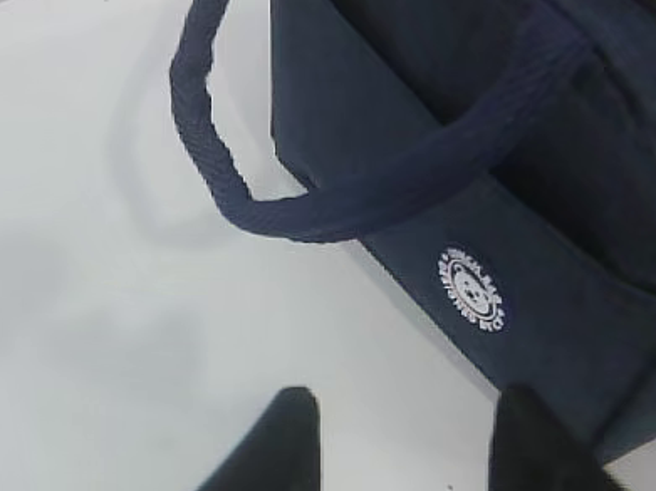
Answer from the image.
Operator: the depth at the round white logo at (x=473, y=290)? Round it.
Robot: The depth of the round white logo at (x=473, y=290) is 28 centimetres.
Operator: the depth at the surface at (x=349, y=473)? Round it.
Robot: The depth of the surface at (x=349, y=473) is 32 centimetres.
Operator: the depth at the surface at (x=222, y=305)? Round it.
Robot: The depth of the surface at (x=222, y=305) is 37 centimetres.
